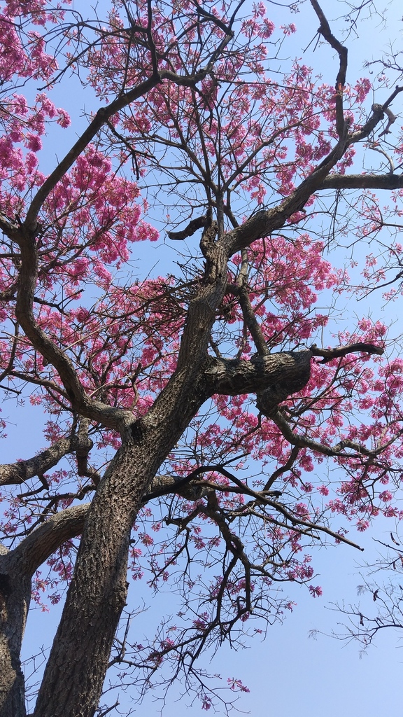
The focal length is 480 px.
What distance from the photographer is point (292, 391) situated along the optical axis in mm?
3930

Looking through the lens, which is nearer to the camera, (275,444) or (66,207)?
(66,207)

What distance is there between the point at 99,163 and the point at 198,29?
3196 mm

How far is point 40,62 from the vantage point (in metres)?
5.39

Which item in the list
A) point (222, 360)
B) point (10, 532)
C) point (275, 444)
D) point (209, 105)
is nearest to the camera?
point (222, 360)

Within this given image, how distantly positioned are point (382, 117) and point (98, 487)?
4.72 meters

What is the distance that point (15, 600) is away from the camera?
320 centimetres

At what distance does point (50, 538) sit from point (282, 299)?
13.4ft

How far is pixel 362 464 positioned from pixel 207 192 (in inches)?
130

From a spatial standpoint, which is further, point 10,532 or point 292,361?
point 10,532

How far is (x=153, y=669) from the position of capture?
4617 mm

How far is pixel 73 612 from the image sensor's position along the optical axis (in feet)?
7.27

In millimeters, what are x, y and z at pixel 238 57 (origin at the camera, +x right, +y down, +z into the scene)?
(336, -2759, 4387)

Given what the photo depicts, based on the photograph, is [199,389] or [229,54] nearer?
[199,389]

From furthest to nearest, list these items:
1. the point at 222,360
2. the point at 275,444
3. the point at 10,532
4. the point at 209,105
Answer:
the point at 275,444, the point at 10,532, the point at 209,105, the point at 222,360

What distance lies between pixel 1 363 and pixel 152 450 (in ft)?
10.9

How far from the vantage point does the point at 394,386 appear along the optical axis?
6992 mm

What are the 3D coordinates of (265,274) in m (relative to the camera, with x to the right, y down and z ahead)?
(0.86, -1.12, 6.40)

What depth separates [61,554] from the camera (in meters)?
5.47

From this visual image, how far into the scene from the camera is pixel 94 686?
2.09 m

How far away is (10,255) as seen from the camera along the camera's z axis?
4.46 m

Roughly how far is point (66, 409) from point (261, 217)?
2583mm

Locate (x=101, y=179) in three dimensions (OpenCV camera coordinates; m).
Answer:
(-1.31, -2.33, 6.24)
